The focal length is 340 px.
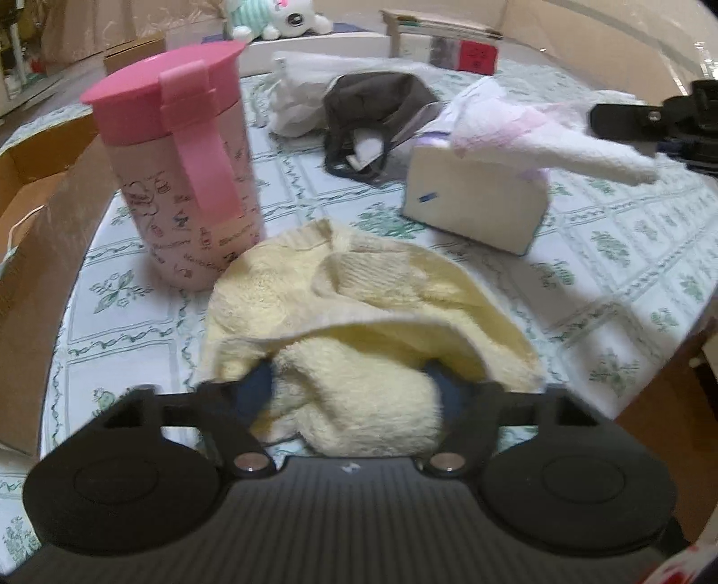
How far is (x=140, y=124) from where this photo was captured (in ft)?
0.369

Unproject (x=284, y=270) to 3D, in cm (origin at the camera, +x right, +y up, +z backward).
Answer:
(-3.3, 0.7, -16.3)

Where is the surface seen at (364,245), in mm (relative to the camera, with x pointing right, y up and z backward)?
(7, 19, -165)

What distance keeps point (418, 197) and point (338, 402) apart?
159mm

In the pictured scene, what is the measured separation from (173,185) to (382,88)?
0.186 m

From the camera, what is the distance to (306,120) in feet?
1.015

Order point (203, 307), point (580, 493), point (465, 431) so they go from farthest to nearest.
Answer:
point (203, 307) → point (465, 431) → point (580, 493)

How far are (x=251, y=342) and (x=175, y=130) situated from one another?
0.095 m

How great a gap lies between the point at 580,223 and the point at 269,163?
0.989ft

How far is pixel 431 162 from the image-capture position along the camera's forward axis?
0.665 feet

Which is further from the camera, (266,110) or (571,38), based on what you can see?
(571,38)

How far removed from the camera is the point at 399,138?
0.249m

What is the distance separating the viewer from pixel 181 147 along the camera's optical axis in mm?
122

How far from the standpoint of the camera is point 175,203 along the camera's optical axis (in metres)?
0.150

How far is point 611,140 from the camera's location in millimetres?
117

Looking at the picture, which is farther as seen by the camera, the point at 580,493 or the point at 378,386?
the point at 378,386

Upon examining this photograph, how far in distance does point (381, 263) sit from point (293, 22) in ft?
1.774

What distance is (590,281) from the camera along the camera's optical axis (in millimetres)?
216

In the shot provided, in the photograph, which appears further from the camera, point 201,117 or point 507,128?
point 507,128

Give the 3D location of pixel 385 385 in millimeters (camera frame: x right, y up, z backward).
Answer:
(14, -39, -125)

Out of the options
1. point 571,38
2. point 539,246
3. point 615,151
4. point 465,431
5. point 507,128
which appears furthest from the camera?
point 571,38

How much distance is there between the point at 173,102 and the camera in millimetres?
108

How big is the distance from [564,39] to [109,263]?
1.814 metres
